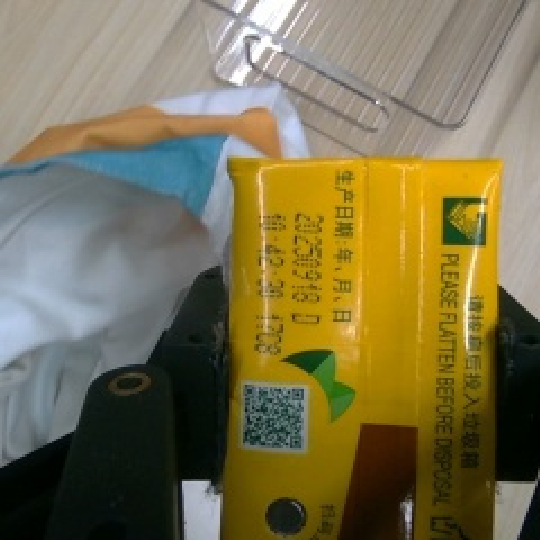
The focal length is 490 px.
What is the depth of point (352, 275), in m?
0.077
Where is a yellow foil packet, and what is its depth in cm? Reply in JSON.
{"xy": [361, 462], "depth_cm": 7.7}
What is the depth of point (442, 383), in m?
0.077
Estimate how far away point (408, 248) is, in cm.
7.8
